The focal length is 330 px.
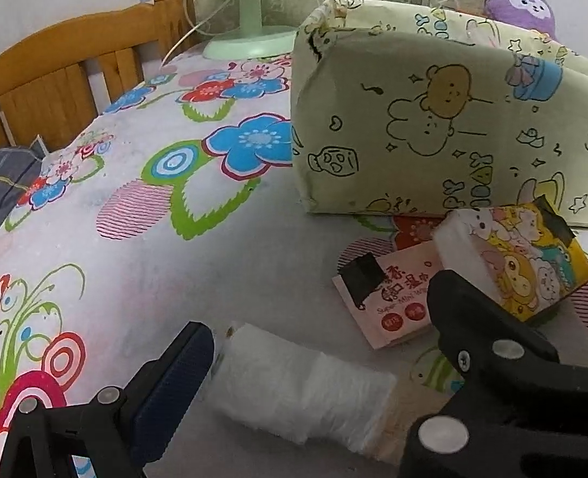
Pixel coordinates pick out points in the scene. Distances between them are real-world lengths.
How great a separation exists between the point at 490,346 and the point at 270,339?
76 mm

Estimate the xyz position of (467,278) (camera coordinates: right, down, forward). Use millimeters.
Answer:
(63, 15, 110)

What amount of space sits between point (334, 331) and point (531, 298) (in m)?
0.080

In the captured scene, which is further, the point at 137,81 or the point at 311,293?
the point at 137,81

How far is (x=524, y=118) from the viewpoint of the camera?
0.114 m

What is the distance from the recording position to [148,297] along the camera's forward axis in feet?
0.496

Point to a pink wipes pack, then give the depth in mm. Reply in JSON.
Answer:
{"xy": [390, 301], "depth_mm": 131}

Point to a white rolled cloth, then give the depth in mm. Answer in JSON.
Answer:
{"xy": [302, 388], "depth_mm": 101}

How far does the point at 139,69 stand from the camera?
598 millimetres

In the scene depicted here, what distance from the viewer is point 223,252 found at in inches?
6.62

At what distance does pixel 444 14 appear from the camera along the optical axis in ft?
0.658

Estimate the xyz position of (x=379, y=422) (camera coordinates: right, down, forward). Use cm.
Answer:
(2.5, 5.9, 9.2)

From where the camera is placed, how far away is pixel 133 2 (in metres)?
0.500

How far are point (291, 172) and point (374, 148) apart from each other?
8.2cm

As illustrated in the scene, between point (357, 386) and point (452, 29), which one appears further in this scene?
point (452, 29)

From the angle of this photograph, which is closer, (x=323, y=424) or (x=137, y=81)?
(x=323, y=424)

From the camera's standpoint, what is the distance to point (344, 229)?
0.172 meters

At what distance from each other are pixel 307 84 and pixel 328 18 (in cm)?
9.9

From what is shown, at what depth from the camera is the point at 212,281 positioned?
0.156 m
